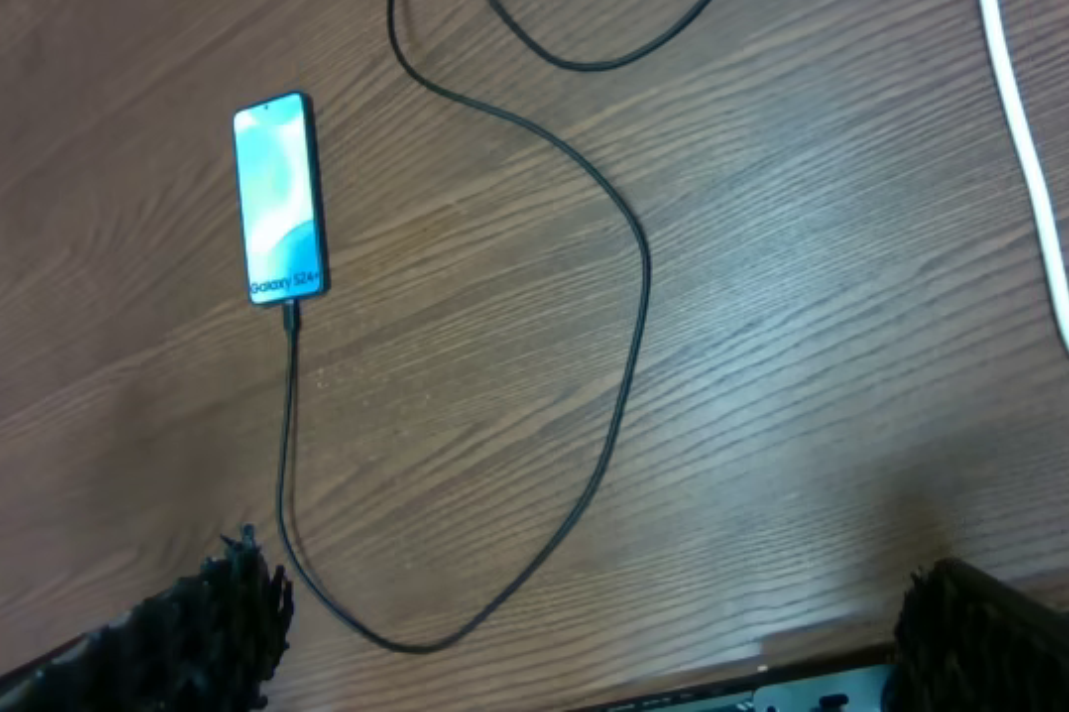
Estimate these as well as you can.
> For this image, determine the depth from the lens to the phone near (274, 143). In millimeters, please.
About 498 millimeters from the camera.
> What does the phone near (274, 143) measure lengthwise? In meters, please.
About 0.155 meters.
